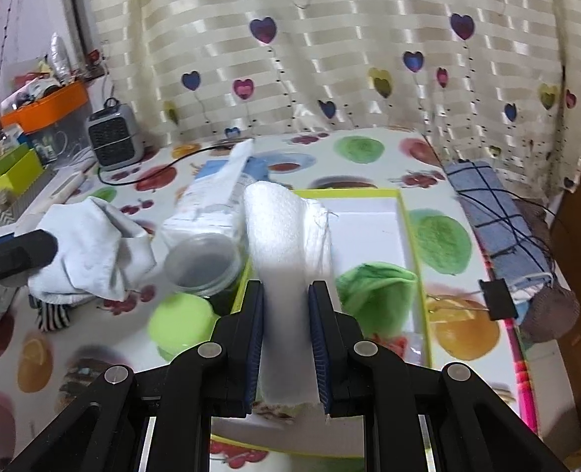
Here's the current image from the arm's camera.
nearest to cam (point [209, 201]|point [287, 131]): point [209, 201]
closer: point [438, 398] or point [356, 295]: point [438, 398]
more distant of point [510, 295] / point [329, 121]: point [329, 121]
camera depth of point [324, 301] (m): 0.108
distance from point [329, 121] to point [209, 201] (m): 0.483
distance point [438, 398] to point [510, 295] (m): 0.251
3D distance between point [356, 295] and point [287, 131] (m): 0.579
